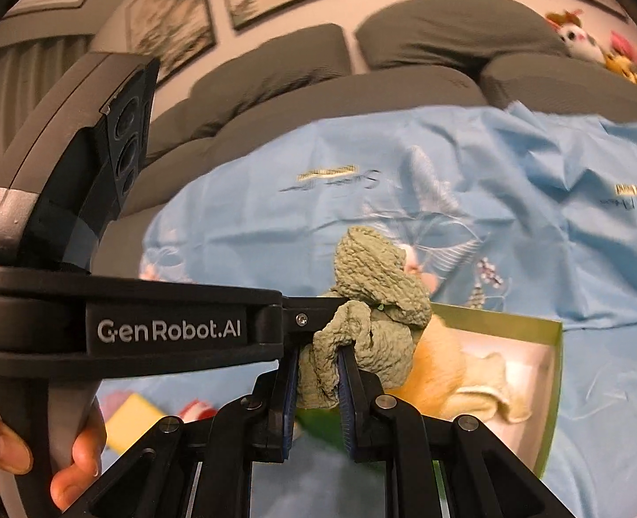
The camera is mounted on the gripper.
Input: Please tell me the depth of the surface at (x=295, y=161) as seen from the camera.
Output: The camera is 44.9 centimeters from the surface at (x=295, y=161).
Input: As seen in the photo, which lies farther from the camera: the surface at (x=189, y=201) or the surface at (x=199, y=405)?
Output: The more distant is the surface at (x=189, y=201).
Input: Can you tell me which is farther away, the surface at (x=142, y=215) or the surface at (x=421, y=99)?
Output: The surface at (x=142, y=215).
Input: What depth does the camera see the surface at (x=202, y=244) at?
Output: The camera is 52.9 centimeters from the surface at (x=202, y=244).
